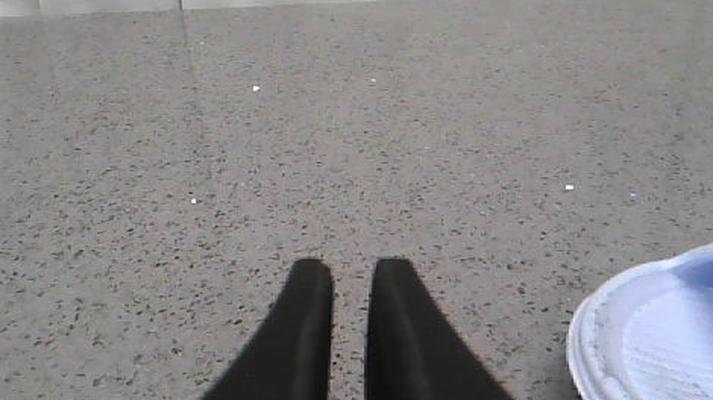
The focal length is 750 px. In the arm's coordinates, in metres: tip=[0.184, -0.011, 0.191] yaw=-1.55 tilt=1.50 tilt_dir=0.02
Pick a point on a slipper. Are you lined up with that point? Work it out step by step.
Slipper: pixel (704, 350)
Spot straight below the gripper: below the picture
Error right in the picture ≈ 0.092 m
Error up in the picture ≈ 0.064 m
Picture right, in the arm's axes = (cos(yaw), sin(yaw)) = (cos(-1.55), sin(-1.55)) = (0.021, -1.000)
Picture up, in the arm's axes = (-sin(yaw), cos(yaw)) = (1.000, 0.021)
Move = error right × picture right + error up × picture up = 0.092 × (0.021, -1.000) + 0.064 × (1.000, 0.021) = (0.066, -0.091) m
Target = tip + move = (0.184, -0.011) + (0.066, -0.091) = (0.250, -0.102) m
Distance to move = √(0.066² + (-0.091)²) = 0.112 m
Lined up (within 0.02 m)? 0.112 ≥ 0.02, so no
